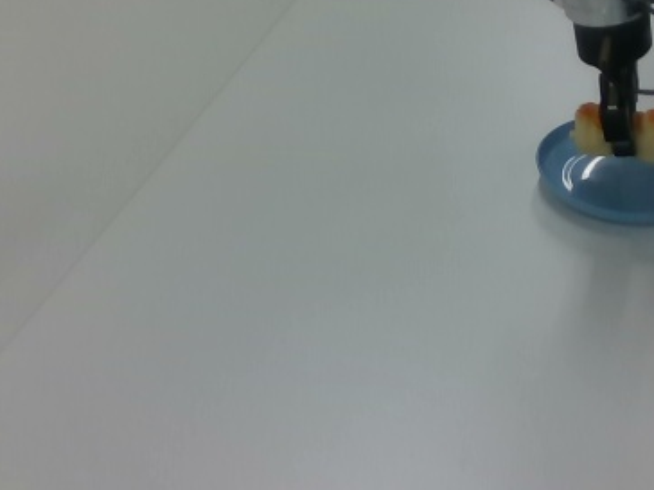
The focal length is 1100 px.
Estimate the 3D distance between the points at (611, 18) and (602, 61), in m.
0.056
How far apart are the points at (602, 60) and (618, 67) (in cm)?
1.8
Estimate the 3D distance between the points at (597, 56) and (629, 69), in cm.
7.1
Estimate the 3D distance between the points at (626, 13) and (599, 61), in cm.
6.4
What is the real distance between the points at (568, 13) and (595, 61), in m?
0.058
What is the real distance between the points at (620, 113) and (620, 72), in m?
0.042
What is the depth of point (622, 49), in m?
1.090
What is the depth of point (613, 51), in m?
1.092
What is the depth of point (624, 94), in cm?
112.4
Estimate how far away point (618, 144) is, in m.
1.173
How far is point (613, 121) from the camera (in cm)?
111.9
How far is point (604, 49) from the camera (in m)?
1.094
